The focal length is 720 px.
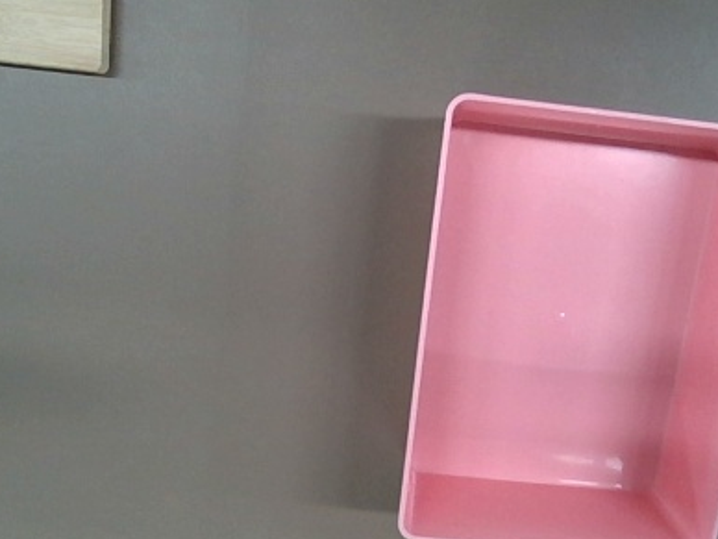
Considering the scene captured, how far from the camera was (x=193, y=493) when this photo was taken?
2.039 feet

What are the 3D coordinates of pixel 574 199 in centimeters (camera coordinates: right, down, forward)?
(17.4, -5.6, 57.1)

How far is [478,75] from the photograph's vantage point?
0.560 metres

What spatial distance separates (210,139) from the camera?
576mm

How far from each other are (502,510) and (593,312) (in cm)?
17.9

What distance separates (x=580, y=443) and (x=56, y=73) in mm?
519

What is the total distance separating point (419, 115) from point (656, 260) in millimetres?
226

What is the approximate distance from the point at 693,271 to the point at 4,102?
0.564 meters

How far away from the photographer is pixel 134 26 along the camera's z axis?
1.857 ft

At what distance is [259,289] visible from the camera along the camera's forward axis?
592 millimetres

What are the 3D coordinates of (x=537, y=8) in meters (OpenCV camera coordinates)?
(0.137, -0.199, 0.551)

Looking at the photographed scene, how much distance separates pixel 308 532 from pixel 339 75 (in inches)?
15.26

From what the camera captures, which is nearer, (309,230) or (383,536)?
(309,230)

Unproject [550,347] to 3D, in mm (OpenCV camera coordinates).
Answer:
(161, 65, 589)

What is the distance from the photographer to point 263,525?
62.4cm

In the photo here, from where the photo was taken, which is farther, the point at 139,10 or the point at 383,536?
the point at 383,536

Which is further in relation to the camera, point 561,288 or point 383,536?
point 383,536

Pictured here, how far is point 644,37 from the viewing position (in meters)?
0.551

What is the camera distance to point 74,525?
0.630 m

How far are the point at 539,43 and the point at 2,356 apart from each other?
50.3cm

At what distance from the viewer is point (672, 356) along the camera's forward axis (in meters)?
0.586
